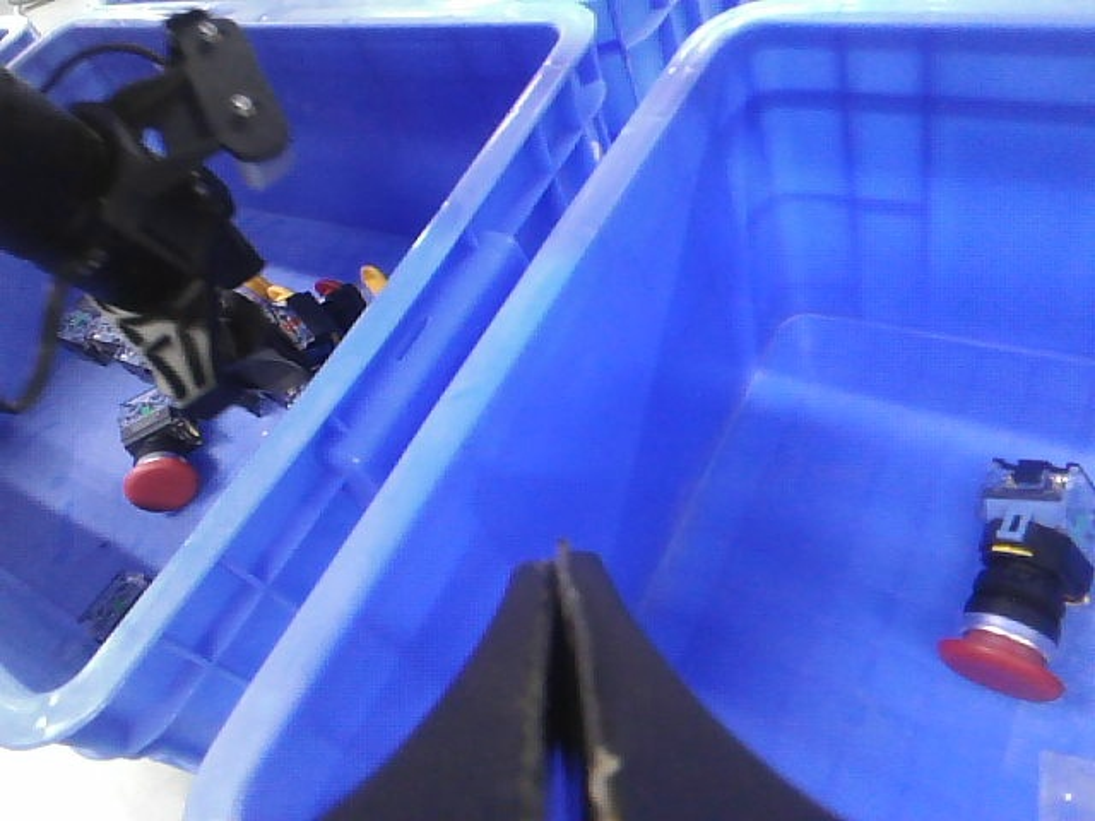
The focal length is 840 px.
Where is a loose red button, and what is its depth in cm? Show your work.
Pixel: (159, 481)
Edge pixels: (162, 452), (162, 512)
Apparent size = 512 - 452 = 60 px
Actual size ≈ 3.2 cm
Distance from the camera = focal length * actual size / apparent size = 840 * 3.2 / 60 = 44.8 cm
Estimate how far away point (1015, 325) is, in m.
0.345
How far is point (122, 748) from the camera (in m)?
0.242
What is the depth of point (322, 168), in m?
0.516
